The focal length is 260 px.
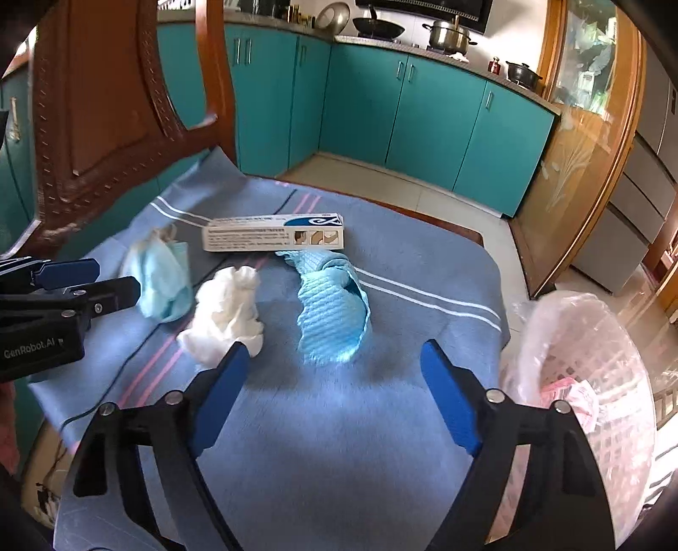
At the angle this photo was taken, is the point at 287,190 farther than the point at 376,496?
Yes

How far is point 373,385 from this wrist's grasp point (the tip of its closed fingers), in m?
0.049

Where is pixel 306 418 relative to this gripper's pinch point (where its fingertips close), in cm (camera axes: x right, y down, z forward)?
(-1.8, 4.8, 0.9)

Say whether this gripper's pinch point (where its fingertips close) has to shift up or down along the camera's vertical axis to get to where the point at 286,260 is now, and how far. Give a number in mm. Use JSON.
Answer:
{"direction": "up", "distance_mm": 51}

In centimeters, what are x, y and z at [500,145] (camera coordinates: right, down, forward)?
(84.6, -67.4, 101.6)

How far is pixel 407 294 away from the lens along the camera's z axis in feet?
0.703

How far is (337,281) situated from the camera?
0.153 metres

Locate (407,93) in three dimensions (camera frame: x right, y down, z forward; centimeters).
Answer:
(35.9, -91.2, 103.0)

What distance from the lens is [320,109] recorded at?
120.6 centimetres

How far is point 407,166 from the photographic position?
1308 mm

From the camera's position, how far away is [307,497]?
104 millimetres

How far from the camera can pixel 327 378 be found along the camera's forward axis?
0.519ft

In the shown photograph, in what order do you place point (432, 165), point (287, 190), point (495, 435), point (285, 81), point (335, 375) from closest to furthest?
point (495, 435)
point (335, 375)
point (287, 190)
point (285, 81)
point (432, 165)

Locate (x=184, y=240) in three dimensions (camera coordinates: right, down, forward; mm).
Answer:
(-155, -37, 234)

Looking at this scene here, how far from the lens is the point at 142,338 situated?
0.157 m

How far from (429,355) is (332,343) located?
0.203 feet

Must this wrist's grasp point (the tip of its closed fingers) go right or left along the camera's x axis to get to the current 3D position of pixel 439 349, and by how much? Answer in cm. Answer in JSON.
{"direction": "right", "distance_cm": 4.1}

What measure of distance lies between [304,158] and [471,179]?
918 mm

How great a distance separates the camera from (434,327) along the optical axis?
0.193 m

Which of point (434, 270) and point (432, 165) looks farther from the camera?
point (432, 165)

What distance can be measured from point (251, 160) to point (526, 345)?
1.008 m

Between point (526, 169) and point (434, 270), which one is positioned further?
point (526, 169)

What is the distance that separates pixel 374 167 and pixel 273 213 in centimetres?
126.5

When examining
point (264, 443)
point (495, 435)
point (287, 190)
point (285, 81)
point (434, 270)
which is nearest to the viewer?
point (495, 435)

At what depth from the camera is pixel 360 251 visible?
9.63 inches

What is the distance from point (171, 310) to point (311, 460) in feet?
0.448

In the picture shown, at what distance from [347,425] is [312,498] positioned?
0.051 m
